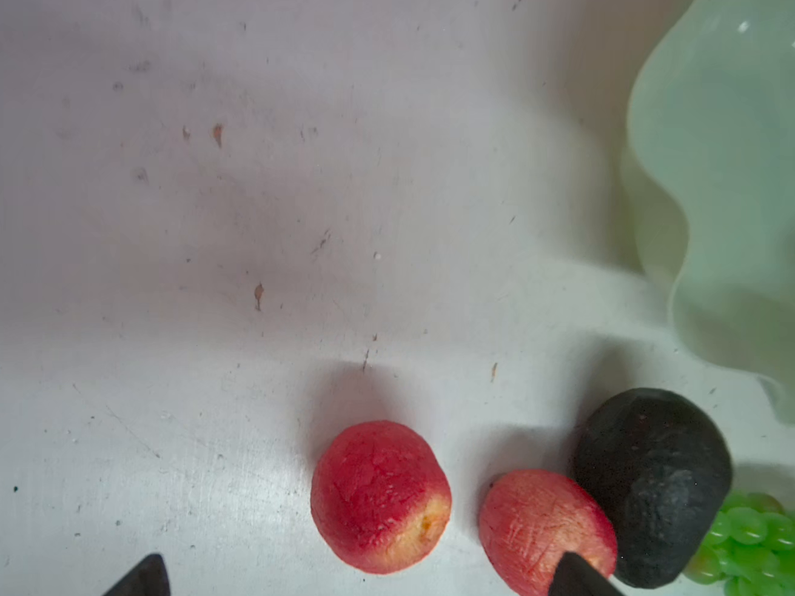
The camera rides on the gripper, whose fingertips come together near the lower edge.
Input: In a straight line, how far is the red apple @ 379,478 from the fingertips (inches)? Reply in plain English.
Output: Close to 2.2in.
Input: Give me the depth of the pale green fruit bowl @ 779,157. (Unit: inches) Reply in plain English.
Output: The pale green fruit bowl sits about 8.9in away.
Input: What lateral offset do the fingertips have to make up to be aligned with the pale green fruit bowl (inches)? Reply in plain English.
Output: Close to 9.5in to the right.
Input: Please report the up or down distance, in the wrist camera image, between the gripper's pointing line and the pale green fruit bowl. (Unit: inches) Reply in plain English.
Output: Offset is 3.0in up.
